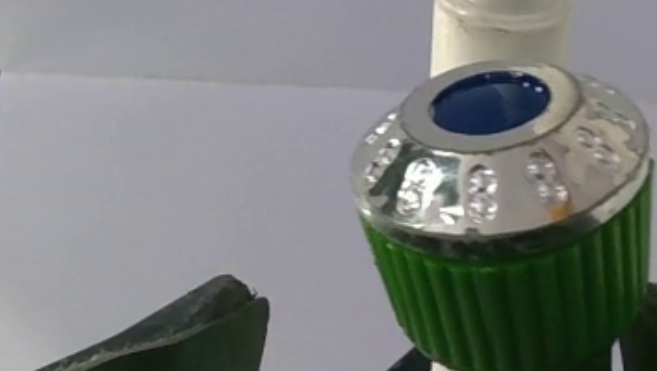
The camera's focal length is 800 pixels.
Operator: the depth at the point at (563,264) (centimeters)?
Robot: Estimated at 8.8 cm.
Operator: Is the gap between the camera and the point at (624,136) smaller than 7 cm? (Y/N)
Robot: N.
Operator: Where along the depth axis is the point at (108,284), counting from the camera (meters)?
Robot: The point at (108,284) sits about 0.839 m away.
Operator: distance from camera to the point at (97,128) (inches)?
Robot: The point at (97,128) sits about 37.1 in away.
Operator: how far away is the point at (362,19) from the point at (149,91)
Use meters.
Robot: Just about 0.285 m.
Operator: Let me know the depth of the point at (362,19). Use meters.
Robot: It's 0.819 m away.
